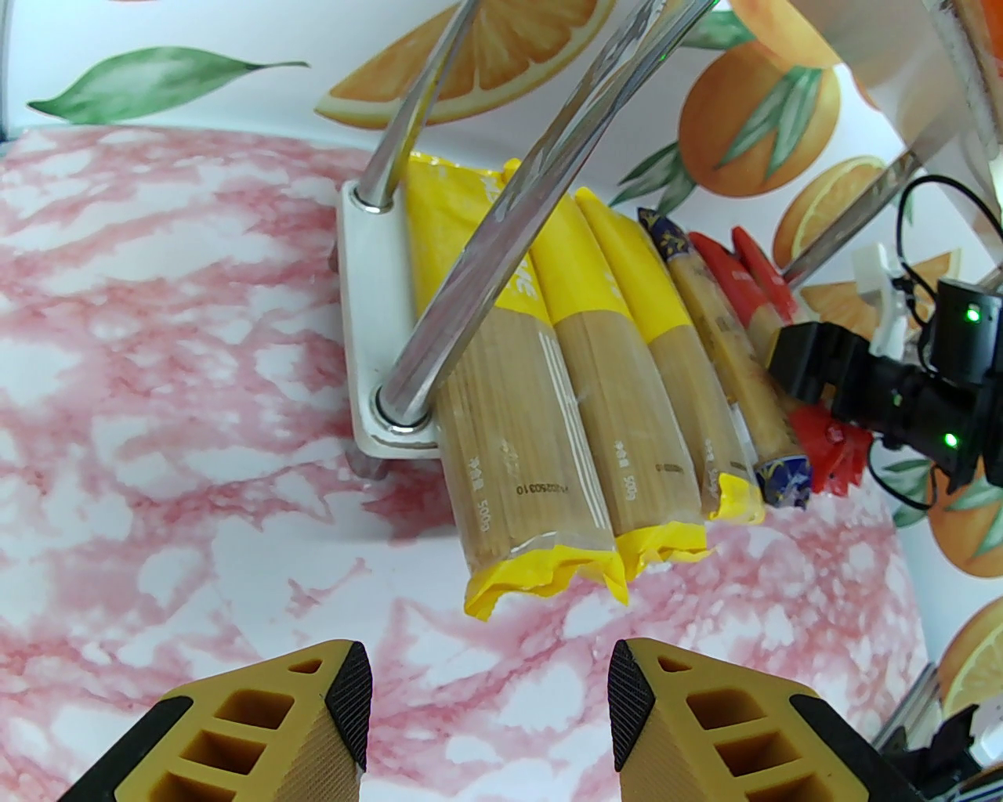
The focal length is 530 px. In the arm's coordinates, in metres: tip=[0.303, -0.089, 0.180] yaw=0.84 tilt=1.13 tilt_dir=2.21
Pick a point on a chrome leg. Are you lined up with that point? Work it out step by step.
Chrome leg: at (534, 204)
Spot straight below the gripper: (319, 691)
Error right in the picture ≈ 0.011 m
Error up in the picture ≈ 0.109 m
Picture right, in the arm's axes = (cos(yaw), sin(yaw)) = (cos(0.84), sin(0.84)) = (0.667, 0.745)
Picture up, in the arm's axes = (-sin(yaw), cos(yaw)) = (-0.745, 0.667)
Move = error right × picture right + error up × picture up = 0.011 × (0.667, 0.745) + 0.109 × (-0.745, 0.667) = (-0.074, 0.081) m
Goal = tip + move = (0.303, -0.089) + (-0.074, 0.081) = (0.229, -0.008) m
Distance to move = √((-0.074)² + 0.081²) = 0.110 m
Lined up (within 0.02 m)? 0.110 ≥ 0.02, so no
